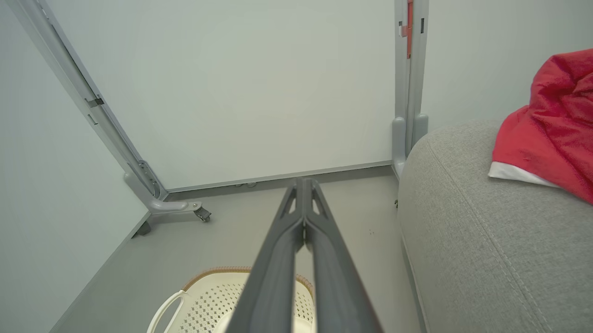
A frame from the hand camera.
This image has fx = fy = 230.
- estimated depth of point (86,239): 24.7 inches.
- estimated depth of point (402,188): 18.4 inches.
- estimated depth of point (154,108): 30.0 inches.
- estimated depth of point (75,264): 23.2 inches.
